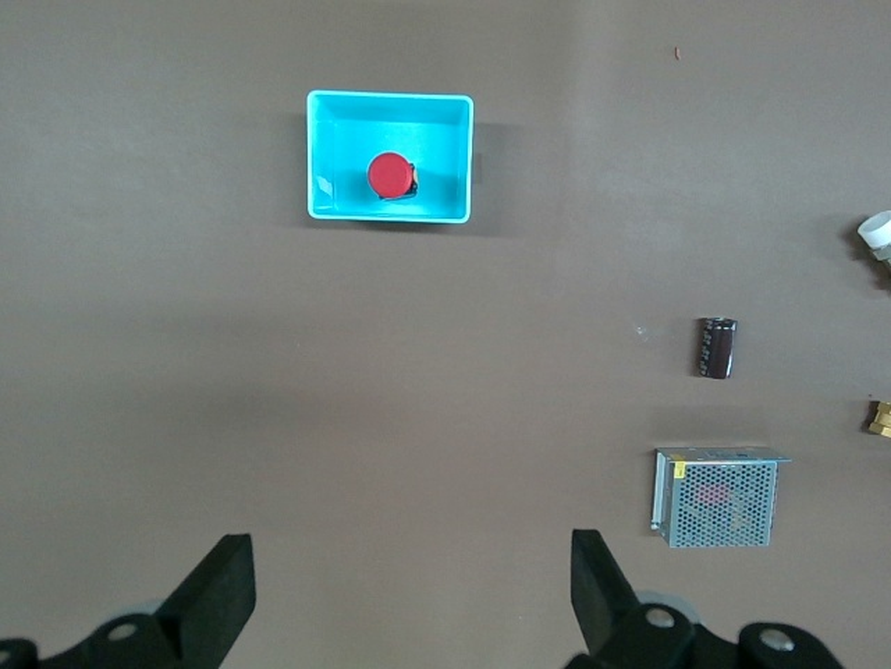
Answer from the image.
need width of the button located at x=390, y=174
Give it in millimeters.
Somewhere near 41 millimeters.
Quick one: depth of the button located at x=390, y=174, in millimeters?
Depth: 466 millimeters.
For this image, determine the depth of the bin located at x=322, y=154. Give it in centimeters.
Around 49.6 centimeters.
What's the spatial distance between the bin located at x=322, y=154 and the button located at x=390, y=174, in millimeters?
Approximately 79 millimeters.
